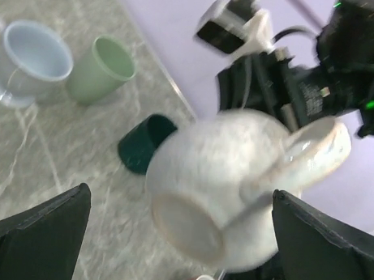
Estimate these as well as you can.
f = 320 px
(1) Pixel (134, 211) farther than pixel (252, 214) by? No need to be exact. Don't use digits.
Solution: Fifteen inches.
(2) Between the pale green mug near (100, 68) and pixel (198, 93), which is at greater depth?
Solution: Pixel (198, 93).
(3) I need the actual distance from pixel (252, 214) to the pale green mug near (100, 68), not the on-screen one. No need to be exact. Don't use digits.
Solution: Fifteen inches.
